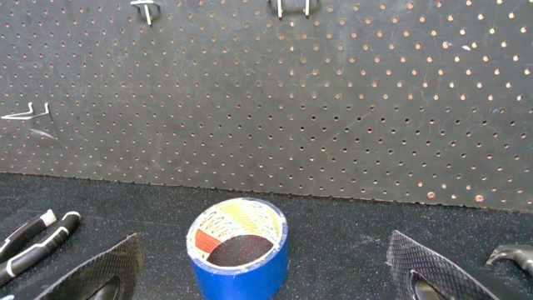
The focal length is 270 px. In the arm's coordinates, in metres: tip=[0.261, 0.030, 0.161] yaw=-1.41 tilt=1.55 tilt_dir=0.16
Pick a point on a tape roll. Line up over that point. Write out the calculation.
Tape roll: at (240, 249)
Spot straight below the gripper: below the image
Error right in the image ≈ -0.036 m
Error up in the image ≈ 0.128 m
Image right, in the arm's axes = (cos(yaw), sin(yaw)) = (cos(-1.41), sin(-1.41)) = (0.160, -0.987)
Image up, in the arm's axes = (-sin(yaw), cos(yaw)) = (0.987, 0.160)
Move = error right * image right + error up * image up = -0.036 * (0.160, -0.987) + 0.128 * (0.987, 0.160) = (0.121, 0.056) m
Goal = tip + move = (0.261, 0.030) + (0.121, 0.056) = (0.382, 0.086) m
Length of the move = sqrt(0.121^2 + 0.056^2) = 0.133 m
Already lined up (within 0.02 m)? 0.133 >= 0.02, so no
